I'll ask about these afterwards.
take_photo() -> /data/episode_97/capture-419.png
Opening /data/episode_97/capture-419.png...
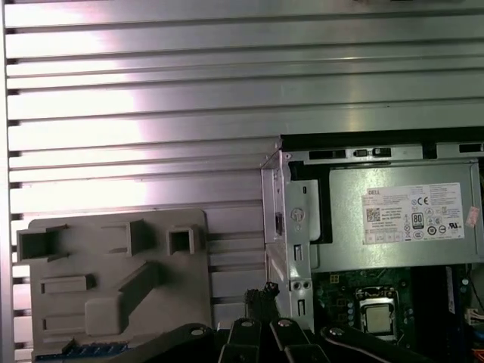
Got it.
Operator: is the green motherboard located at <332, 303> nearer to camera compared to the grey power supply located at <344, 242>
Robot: no
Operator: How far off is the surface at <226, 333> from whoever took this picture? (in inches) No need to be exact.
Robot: 4
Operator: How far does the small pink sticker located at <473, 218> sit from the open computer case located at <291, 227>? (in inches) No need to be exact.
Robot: 6
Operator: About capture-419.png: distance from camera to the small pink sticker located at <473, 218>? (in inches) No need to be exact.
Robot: 9
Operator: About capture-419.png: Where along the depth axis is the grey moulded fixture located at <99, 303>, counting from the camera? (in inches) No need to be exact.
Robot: 9
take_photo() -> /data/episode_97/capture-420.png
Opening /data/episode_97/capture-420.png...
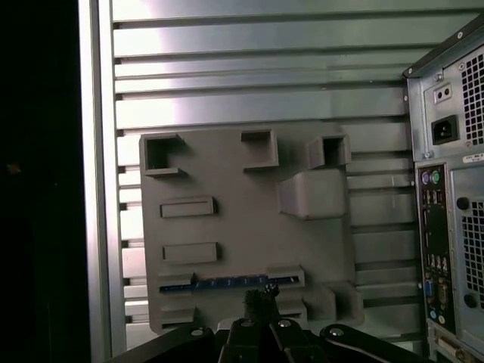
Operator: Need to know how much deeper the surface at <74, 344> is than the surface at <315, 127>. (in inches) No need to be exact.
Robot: 29
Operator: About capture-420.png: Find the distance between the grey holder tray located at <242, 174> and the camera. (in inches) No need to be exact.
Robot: 12
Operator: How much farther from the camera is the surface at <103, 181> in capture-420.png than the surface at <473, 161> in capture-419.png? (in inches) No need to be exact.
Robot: 4
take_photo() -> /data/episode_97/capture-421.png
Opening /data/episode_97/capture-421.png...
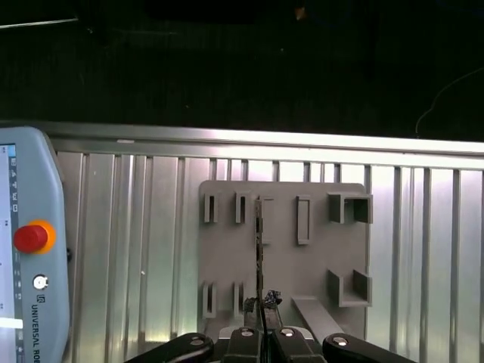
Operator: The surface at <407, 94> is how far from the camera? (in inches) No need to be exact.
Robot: 47
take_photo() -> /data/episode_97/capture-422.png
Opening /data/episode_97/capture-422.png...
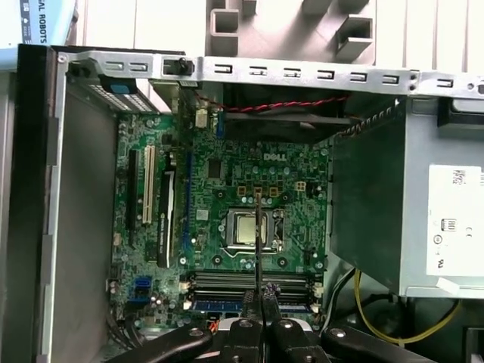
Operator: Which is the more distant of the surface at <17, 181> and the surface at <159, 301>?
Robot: surface at <159, 301>
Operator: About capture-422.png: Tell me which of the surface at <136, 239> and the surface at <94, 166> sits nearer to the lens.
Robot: surface at <94, 166>
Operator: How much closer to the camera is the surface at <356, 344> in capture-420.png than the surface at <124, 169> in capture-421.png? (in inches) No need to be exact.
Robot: 10
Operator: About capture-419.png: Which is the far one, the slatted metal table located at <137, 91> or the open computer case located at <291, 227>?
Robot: slatted metal table
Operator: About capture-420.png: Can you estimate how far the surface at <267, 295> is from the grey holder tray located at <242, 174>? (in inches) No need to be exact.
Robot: 7
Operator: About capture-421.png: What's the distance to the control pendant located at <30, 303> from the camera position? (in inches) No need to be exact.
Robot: 13
